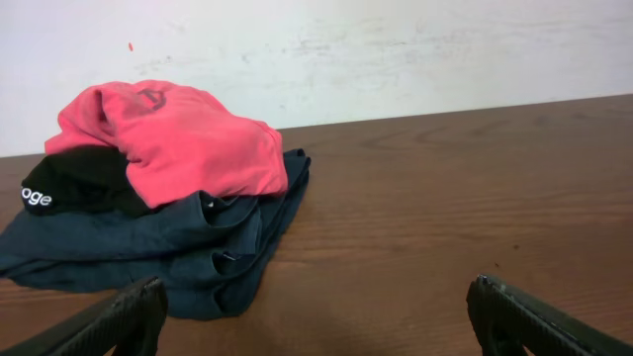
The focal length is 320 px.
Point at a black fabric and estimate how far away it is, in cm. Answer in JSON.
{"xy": [75, 182], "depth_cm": 30.0}
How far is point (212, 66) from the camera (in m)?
0.543
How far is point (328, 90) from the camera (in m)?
0.596
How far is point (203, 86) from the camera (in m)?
0.558
